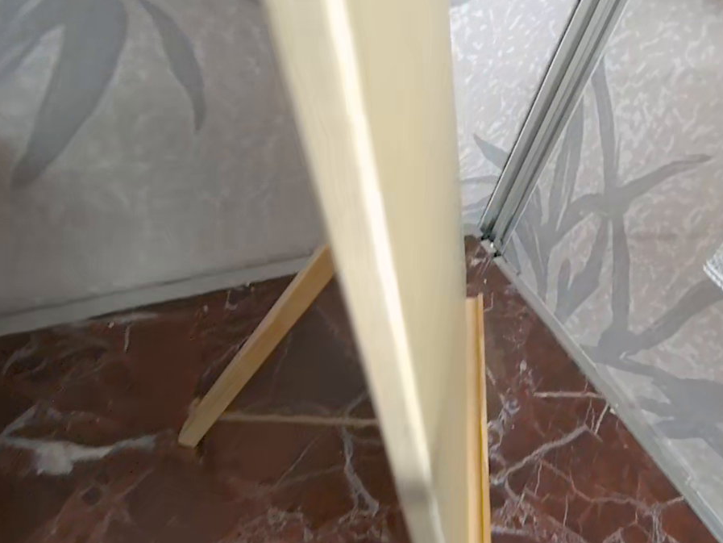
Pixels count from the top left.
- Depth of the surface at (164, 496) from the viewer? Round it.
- Approx. 39 cm.
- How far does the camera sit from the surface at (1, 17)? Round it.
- Approx. 36 cm.
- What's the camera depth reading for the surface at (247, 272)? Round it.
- Approx. 54 cm.
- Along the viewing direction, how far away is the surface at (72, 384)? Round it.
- Approx. 44 cm.
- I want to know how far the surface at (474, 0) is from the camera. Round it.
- Approx. 48 cm.
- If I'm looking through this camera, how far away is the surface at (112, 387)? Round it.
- Approx. 44 cm.
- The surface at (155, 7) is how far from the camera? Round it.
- Approx. 39 cm.
